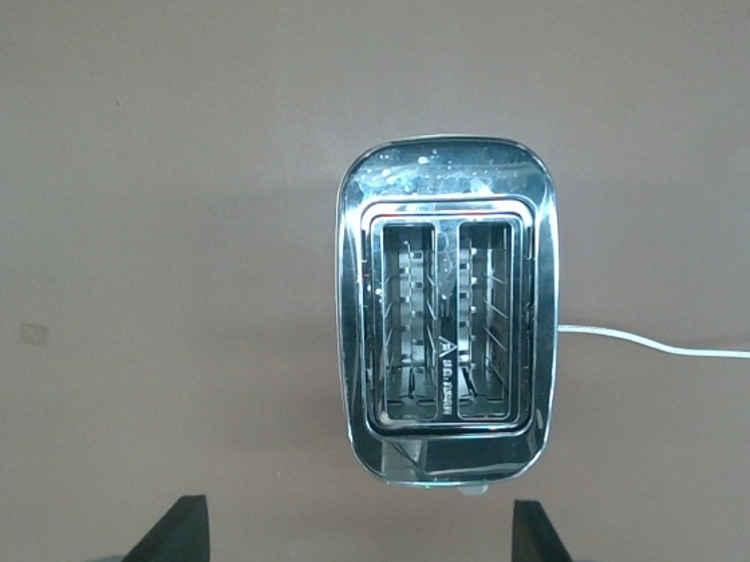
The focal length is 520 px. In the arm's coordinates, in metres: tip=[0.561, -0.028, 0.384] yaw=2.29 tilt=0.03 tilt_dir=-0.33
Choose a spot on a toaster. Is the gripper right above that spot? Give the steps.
Toaster: pixel (443, 328)
Where the gripper would land: (390, 367)
Offset right in the image ≈ 0.038 m
Offset up in the image ≈ 0.029 m
Image right, in the arm's axes = (cos(yaw), sin(yaw)) = (cos(2.29), sin(2.29)) = (-0.659, 0.752)
Image up, in the arm's axes = (-sin(yaw), cos(yaw)) = (-0.752, -0.659)
Move = offset right × image right + offset up × image up = 0.038 × (-0.659, 0.752) + 0.029 × (-0.752, -0.659) = (-0.047, 0.009) m
Goal = tip + move = (0.561, -0.028) + (-0.047, 0.009) = (0.514, -0.019) m
Distance to move = √((-0.047)² + 0.009²) = 0.048 m
Lined up (within 0.02 m)? 0.048 ≥ 0.02, so no
